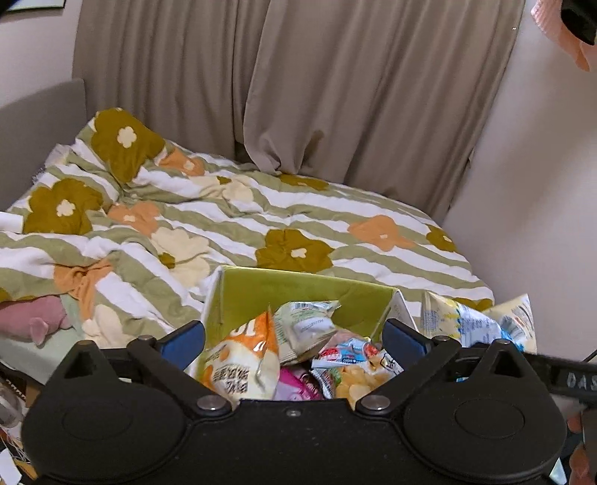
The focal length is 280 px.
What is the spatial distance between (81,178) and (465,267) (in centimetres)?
157.0

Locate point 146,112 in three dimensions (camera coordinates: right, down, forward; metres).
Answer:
(-0.730, -0.728, 1.102)

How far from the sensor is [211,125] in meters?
1.204

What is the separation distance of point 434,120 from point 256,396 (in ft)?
4.916

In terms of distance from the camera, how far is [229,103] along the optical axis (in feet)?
3.671

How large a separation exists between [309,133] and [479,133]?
38.06 inches

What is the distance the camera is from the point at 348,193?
4.121ft

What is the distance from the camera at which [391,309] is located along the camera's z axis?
0.375 m

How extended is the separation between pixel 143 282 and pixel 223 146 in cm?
93.1

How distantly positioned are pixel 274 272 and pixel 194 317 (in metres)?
0.330

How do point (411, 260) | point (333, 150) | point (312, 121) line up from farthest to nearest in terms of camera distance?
point (333, 150), point (312, 121), point (411, 260)

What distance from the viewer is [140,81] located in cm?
98.2

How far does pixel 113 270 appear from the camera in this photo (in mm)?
583

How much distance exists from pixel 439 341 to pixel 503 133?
5.099 ft

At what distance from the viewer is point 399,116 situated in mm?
1204

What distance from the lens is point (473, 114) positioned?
1132 mm

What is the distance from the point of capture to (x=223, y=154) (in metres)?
1.307

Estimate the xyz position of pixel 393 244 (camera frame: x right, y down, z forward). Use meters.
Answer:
(0.390, -0.059, 1.041)

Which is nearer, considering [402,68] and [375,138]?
[402,68]

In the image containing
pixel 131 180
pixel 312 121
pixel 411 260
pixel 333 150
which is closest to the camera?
pixel 131 180

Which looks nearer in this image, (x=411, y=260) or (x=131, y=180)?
(x=131, y=180)

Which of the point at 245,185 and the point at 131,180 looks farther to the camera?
the point at 245,185

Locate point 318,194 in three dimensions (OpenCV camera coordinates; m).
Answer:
(0.106, -0.273, 1.142)
